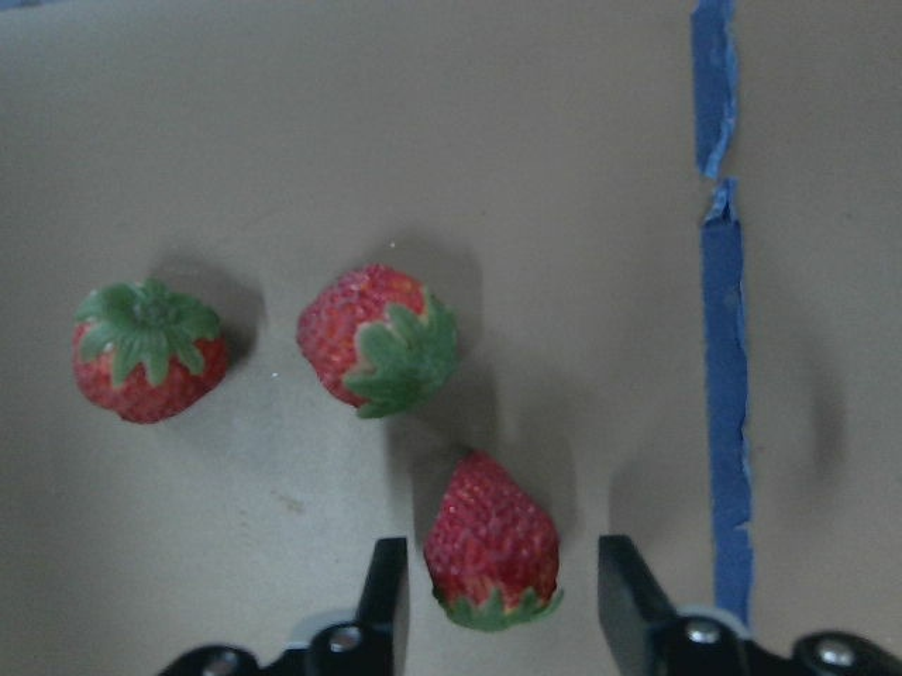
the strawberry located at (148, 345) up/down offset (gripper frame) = up by 5.8 centimeters
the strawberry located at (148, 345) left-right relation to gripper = left
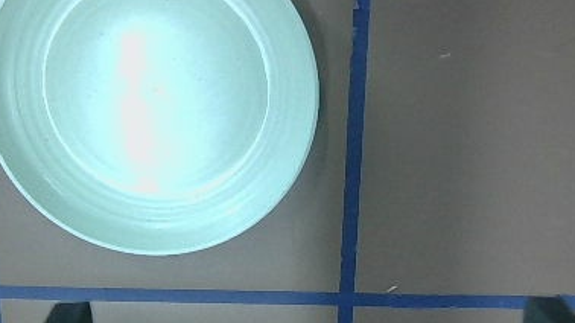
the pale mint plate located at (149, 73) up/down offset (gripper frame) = up by 2.2 centimeters
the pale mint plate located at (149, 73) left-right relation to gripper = left
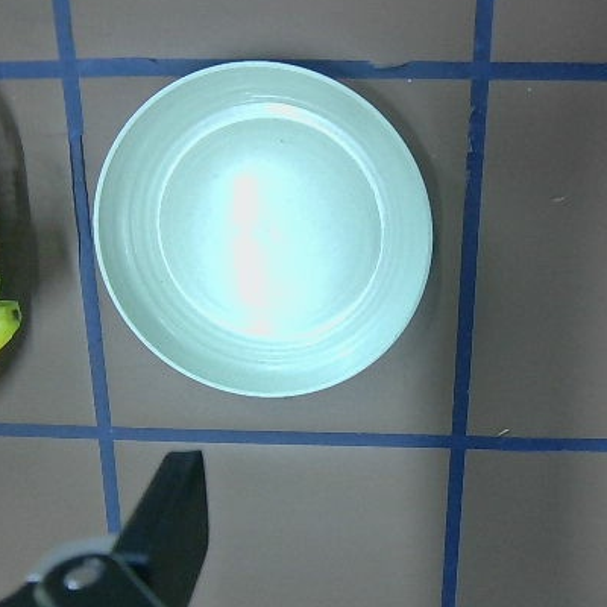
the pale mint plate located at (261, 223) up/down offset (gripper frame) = up by 2.2 centimeters
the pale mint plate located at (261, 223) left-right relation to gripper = left
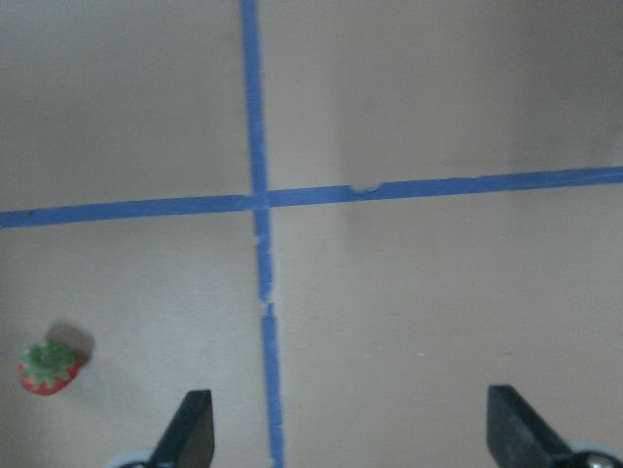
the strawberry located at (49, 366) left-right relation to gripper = left
